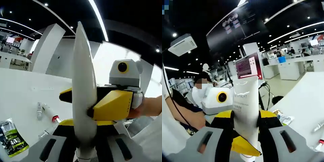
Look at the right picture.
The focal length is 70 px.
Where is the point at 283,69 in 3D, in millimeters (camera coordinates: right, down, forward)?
(1615, -434, 2497)

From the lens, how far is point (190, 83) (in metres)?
4.491

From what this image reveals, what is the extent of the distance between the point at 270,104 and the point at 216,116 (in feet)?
5.768

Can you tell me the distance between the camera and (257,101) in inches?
3.46

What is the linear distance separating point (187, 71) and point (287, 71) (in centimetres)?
617.0

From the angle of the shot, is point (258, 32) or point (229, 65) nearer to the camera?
point (258, 32)

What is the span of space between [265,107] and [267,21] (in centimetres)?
311.0

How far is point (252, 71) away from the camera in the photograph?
58.1cm

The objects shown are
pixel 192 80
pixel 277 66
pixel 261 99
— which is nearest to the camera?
pixel 261 99

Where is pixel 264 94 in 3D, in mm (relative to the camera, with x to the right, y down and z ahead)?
(686, 449, 2237)

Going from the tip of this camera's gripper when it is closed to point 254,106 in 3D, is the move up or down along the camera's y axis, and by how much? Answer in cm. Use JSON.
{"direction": "up", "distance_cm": 2.0}

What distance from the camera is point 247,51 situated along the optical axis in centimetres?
440.4

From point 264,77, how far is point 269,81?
2.297 ft

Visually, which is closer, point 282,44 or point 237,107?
point 237,107

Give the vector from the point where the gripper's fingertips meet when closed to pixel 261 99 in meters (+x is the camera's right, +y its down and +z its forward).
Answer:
(0.184, 0.153, 0.632)

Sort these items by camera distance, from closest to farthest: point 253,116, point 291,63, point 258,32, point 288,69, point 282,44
point 253,116
point 258,32
point 291,63
point 288,69
point 282,44

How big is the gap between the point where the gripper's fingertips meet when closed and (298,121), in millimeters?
338

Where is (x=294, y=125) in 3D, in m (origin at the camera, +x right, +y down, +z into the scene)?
(0.254, 0.229, 0.237)

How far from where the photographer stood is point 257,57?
1.669 feet

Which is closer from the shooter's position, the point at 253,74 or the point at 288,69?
the point at 253,74

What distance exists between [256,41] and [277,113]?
5.130 m

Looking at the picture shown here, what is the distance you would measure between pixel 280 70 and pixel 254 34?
268.5 cm

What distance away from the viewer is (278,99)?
1.282 meters

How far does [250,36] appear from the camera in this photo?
43.4 centimetres

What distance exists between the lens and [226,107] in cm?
16.4

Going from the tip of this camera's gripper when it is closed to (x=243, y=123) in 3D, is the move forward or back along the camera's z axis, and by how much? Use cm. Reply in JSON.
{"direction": "back", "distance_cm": 3.6}

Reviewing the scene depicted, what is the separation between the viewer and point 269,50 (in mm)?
4551
